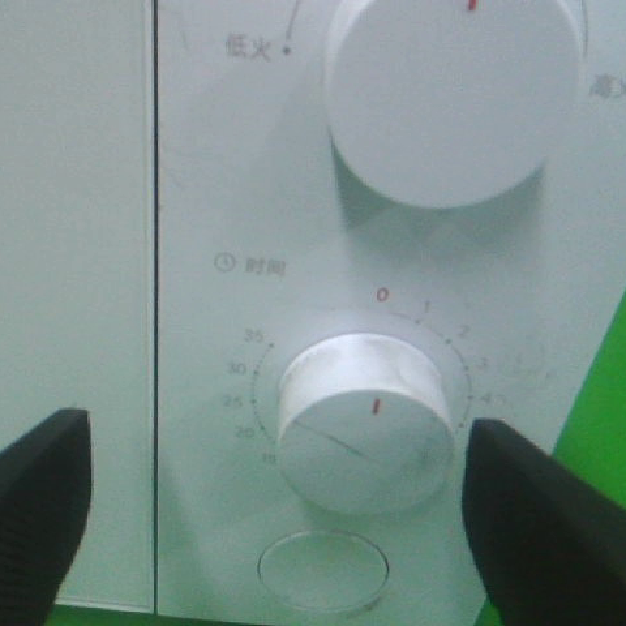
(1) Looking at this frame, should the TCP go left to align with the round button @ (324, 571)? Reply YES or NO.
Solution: NO
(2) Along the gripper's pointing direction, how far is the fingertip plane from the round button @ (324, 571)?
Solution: 1.5 inches
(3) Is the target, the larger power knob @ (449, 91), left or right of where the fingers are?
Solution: right
